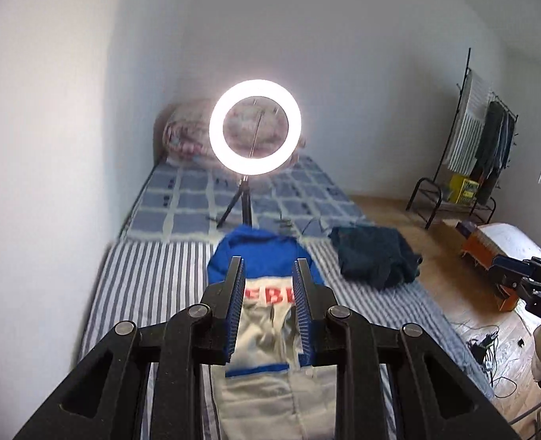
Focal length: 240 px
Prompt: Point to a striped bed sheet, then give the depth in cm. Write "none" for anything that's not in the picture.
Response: (147, 290), 51.7 centimetres

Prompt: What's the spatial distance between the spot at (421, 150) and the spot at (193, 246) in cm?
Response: 242.4 centimetres

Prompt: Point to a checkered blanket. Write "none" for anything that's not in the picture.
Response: (187, 199)

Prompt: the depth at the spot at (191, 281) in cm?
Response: 58.1 centimetres

